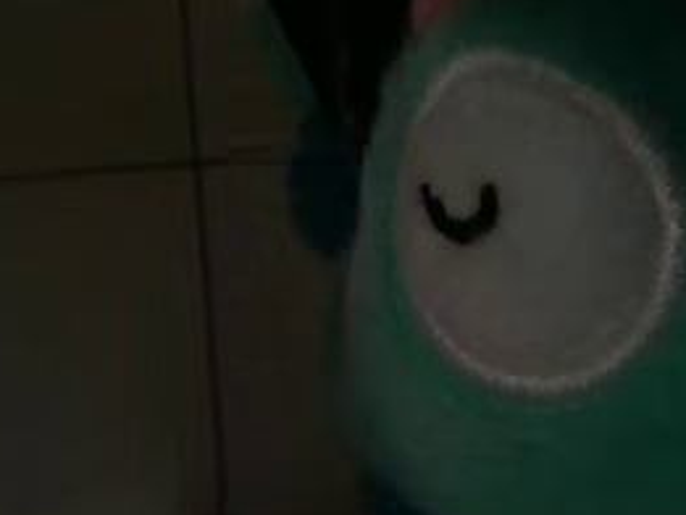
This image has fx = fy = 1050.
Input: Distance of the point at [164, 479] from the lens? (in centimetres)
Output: about 68 centimetres
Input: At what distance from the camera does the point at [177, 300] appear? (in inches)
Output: about 27 inches
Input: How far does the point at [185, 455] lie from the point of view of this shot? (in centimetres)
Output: about 68 centimetres
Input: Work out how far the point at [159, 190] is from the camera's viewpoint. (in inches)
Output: about 27 inches
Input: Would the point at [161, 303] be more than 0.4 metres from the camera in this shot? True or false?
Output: true
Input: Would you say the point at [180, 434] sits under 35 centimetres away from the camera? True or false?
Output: false
